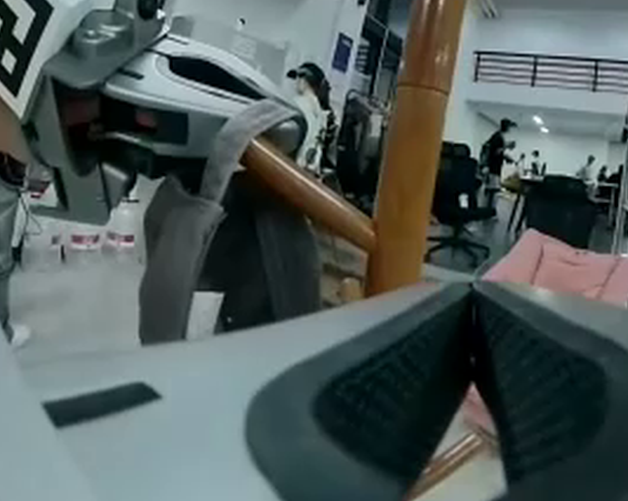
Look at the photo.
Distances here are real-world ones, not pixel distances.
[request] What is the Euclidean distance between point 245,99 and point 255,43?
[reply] 2.91 metres.
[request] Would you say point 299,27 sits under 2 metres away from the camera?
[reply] No.
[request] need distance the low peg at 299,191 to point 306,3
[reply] 4.05 metres.
